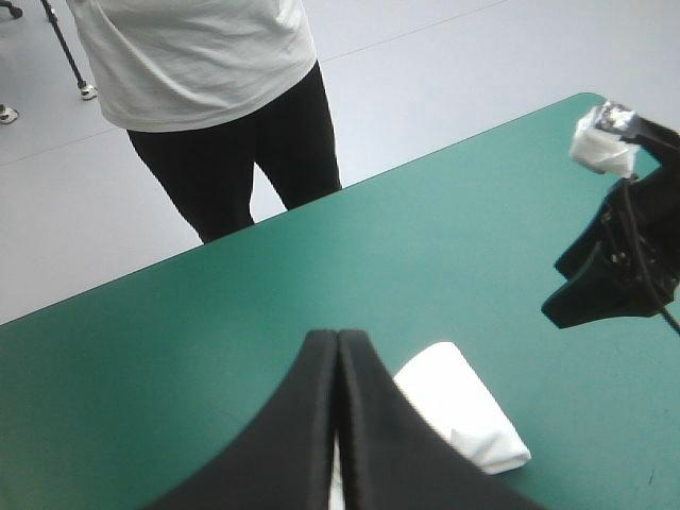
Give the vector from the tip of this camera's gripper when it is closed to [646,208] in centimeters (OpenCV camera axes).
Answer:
(20.4, -4.5, 23.0)

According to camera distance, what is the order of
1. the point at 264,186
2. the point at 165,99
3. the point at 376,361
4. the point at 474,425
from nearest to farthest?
1. the point at 376,361
2. the point at 474,425
3. the point at 165,99
4. the point at 264,186

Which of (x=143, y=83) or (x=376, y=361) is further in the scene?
(x=143, y=83)

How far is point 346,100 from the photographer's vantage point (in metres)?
2.416

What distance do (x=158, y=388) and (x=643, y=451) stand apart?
506mm

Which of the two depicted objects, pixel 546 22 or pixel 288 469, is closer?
pixel 288 469

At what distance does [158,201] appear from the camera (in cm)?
205.6

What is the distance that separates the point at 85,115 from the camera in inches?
98.89

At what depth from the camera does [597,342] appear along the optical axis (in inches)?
23.45

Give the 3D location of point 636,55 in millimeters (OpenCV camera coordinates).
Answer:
(1385, -797, 2439)

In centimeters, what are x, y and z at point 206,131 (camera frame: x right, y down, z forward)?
(-20.7, -15.8, 84.9)

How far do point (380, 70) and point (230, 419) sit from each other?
2.235 metres

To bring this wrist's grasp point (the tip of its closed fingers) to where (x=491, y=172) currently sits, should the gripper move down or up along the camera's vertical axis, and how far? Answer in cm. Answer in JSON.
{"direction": "up", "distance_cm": 11.8}

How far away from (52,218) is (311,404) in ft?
7.338

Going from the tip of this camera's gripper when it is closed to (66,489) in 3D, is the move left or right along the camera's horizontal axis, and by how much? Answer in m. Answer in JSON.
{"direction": "left", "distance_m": 0.271}

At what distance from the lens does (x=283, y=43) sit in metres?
0.768

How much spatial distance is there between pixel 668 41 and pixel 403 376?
2.646m

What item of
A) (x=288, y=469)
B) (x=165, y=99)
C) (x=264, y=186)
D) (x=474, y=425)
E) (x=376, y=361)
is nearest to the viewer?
(x=288, y=469)

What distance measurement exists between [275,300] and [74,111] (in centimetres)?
231.1

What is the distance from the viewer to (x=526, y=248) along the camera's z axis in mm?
697

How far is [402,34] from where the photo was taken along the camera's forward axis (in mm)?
2762

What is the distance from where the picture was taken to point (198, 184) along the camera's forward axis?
3.072 feet

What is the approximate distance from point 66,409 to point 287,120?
0.573 metres

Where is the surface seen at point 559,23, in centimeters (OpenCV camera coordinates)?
(113.6, -104.2, 269.4)

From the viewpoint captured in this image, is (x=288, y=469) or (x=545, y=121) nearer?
(x=288, y=469)

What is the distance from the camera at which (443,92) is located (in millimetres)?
2350

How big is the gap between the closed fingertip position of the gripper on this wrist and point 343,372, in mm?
25
